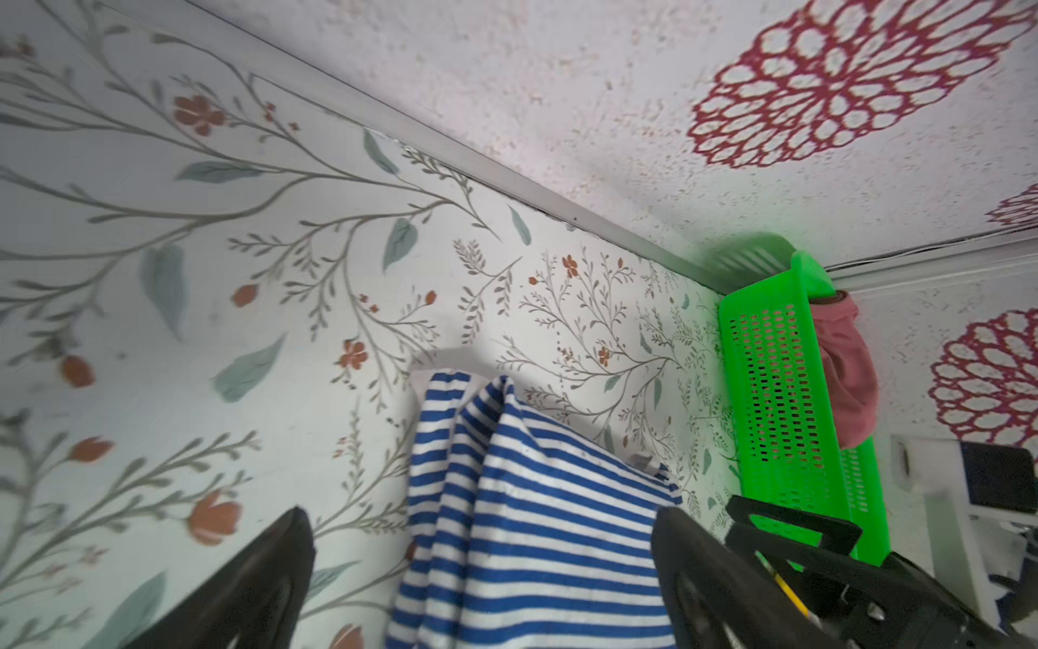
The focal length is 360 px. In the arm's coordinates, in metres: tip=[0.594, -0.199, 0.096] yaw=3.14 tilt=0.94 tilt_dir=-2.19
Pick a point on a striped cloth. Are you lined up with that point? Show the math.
Striped cloth: pixel (522, 505)
Where the gripper would land, going straight down: (375, 485)
Offset right in the image: about 0.067 m
Offset up in the image: about -0.014 m
Image right, in the arm's axes = (cos(yaw), sin(yaw)) = (cos(3.14), sin(3.14)) = (-1.000, 0.002)
Image up, in the arm's axes = (-sin(yaw), cos(yaw)) = (-0.002, -1.000)
Move = offset right * image right + offset up * image up = 0.067 * (-1.000, 0.002) + (-0.014) * (-0.002, -1.000) = (-0.067, 0.014) m
Target = tip + move = (0.594, -0.199) + (-0.067, 0.014) = (0.527, -0.185) m
Distance to move = sqrt((-0.067)^2 + 0.014^2) = 0.068 m
Lined up (within 0.02 m)? 0.068 >= 0.02, so no
